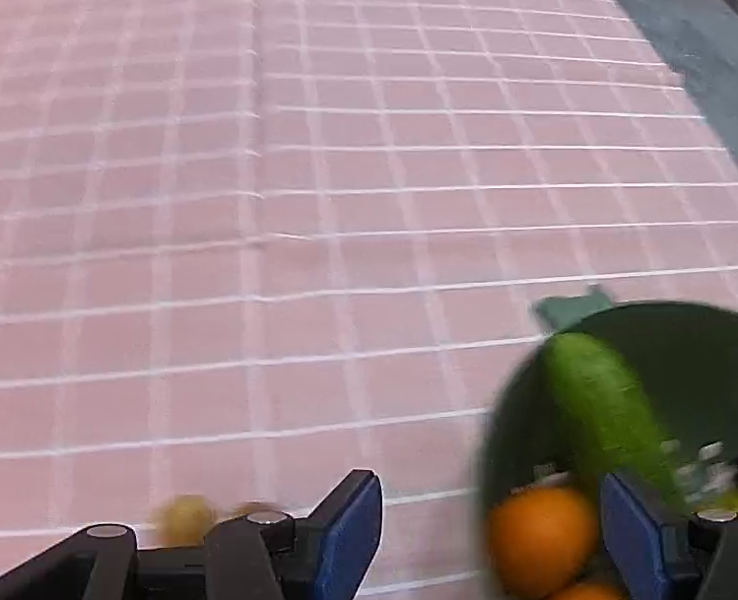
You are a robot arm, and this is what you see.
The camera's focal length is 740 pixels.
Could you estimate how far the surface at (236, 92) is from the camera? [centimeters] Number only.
47.2

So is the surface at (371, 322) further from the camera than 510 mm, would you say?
no

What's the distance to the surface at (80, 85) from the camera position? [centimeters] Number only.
46.9

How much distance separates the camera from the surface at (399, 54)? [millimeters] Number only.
516

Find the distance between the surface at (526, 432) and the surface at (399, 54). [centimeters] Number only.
34.6

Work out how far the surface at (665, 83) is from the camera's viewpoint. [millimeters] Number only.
535

